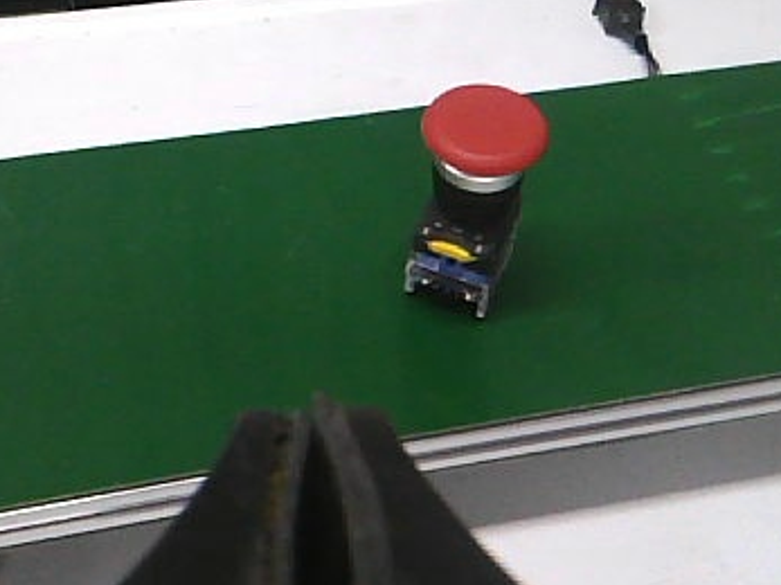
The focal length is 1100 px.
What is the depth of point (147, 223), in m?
0.407
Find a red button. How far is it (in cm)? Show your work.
Position in the image: (482, 131)
Endpoints: (424, 130), (548, 130)
Apparent span = 548 − 424 = 124 px
Actual span ≈ 3.6 cm
Depth = focal length × actual span / apparent span = 1100 × 3.6 / 124 = 31.9 cm
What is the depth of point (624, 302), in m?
0.386
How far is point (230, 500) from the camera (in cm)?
9.5
